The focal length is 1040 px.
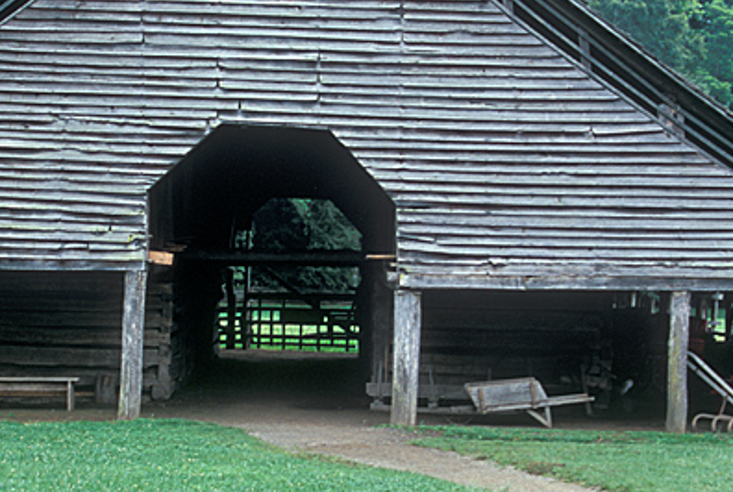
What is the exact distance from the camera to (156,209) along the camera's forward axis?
59.5ft

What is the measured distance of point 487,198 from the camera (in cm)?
1603

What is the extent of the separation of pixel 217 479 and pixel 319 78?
23.0 feet

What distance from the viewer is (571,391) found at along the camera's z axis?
63.9 feet

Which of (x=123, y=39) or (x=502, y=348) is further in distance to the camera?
(x=502, y=348)

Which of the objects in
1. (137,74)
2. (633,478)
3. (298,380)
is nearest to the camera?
(633,478)

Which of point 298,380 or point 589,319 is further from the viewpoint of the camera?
point 298,380

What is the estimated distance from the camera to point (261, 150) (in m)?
21.9

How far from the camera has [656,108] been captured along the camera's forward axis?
16.6 metres

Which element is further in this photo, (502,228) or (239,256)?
(239,256)

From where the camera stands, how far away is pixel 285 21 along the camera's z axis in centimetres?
1586

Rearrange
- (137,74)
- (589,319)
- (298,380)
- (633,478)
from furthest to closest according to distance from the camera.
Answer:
(298,380) > (589,319) > (137,74) > (633,478)

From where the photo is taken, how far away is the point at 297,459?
12755 mm

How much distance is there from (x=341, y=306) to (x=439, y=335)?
80.4ft

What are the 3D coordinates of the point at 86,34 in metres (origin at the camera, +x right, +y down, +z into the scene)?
(-4.25, -3.22, 15.46)

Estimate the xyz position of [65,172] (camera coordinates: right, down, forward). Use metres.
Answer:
(-4.48, -1.09, 15.21)

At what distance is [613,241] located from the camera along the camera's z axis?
16131 millimetres

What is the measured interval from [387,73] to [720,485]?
298 inches

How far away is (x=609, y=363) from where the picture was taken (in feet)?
63.5

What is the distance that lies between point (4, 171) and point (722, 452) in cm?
1086

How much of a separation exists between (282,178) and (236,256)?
555 centimetres

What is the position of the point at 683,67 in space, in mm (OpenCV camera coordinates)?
(15055, -8540, 51141)

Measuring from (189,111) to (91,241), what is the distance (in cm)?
244
